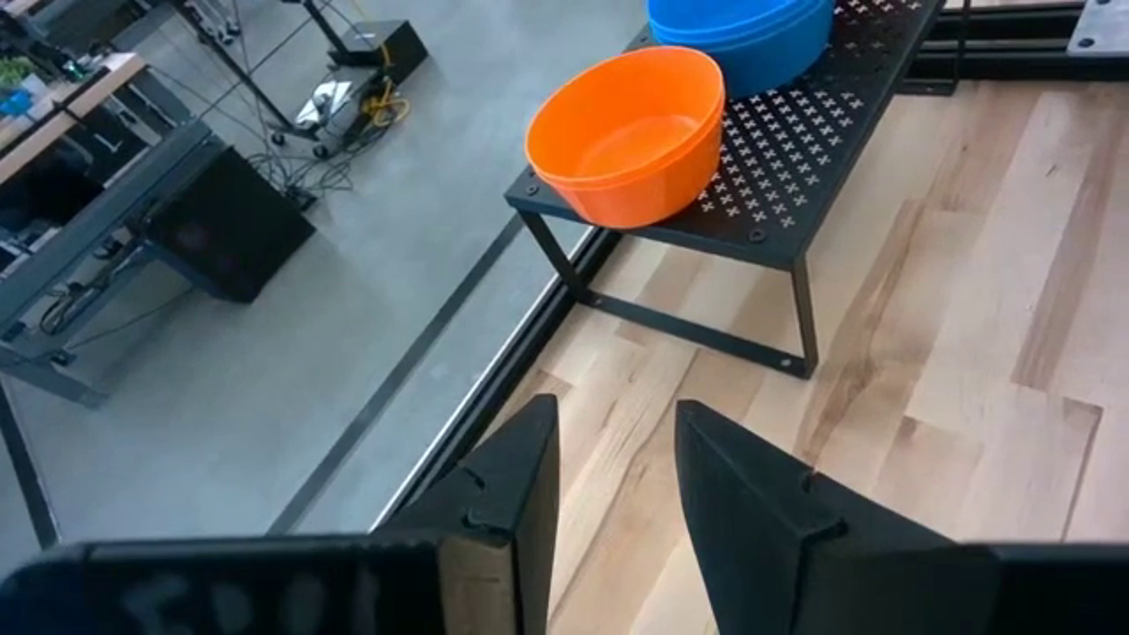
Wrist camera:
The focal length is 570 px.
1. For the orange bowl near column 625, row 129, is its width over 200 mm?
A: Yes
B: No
B
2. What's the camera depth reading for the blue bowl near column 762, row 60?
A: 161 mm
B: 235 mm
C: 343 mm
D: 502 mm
C
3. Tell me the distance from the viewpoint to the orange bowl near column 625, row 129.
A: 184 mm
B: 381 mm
B
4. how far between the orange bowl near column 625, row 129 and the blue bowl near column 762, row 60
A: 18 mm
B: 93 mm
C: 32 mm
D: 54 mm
B
